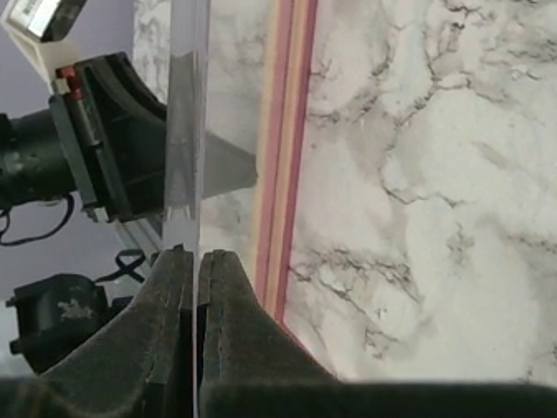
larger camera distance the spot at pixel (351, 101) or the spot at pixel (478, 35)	the spot at pixel (351, 101)
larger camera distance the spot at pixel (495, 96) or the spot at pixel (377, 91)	the spot at pixel (377, 91)
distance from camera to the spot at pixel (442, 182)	28 centimetres
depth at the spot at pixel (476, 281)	27 centimetres
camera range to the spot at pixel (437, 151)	28 centimetres
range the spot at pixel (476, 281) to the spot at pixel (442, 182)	4 centimetres
